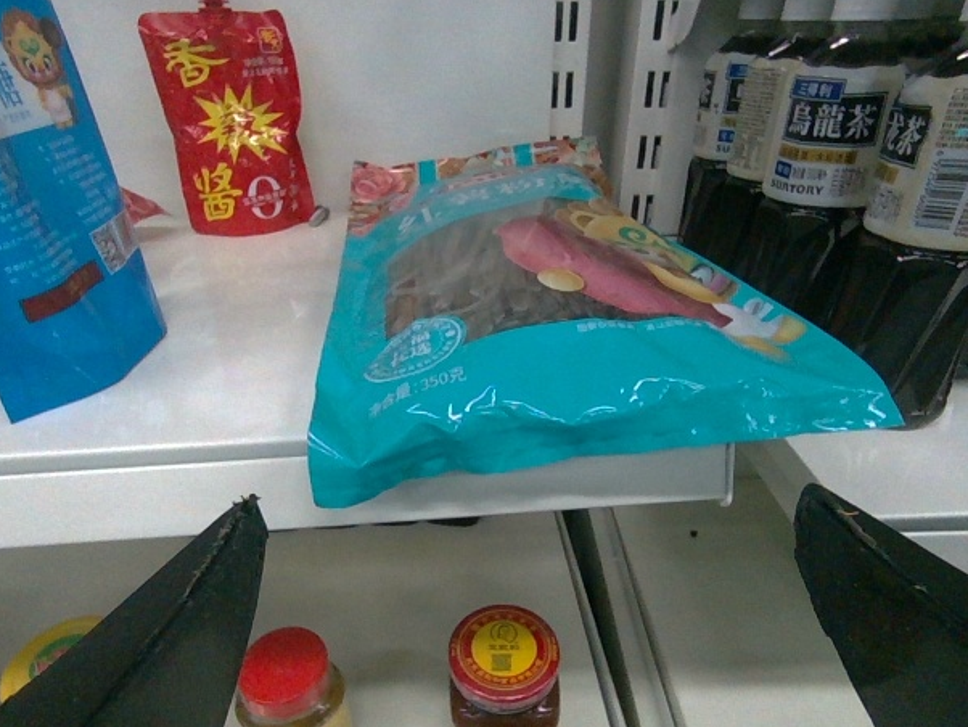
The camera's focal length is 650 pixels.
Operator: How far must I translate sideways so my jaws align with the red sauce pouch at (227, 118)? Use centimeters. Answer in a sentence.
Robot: Seen from the wrist camera, the red sauce pouch at (227, 118) is offset from the fingertips by 17.5 cm to the left.
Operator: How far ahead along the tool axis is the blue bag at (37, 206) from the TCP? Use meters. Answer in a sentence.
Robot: The fingertips would draw level with the blue bag at (37, 206) after a forward move of 0.183 m.
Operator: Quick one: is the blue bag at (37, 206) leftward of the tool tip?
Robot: Yes.
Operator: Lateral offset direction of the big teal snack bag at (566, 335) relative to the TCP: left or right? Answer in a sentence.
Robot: In this image, the big teal snack bag at (566, 335) sits on the gripper's right.
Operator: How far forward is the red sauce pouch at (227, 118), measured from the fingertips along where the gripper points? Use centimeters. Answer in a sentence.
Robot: Along where the gripper points, the separation between its tips and the red sauce pouch at (227, 118) is 41.3 cm.
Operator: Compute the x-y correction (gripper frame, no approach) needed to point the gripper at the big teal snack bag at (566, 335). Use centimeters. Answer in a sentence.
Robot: To line the gripper up with the big teal snack bag at (566, 335) in its own frame, it should move 2.9 cm to the right and 3.6 cm down.
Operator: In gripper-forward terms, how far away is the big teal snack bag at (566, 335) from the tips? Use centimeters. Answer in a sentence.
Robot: Along the tool axis, the big teal snack bag at (566, 335) sits beyond the tool tip by 14.0 cm.
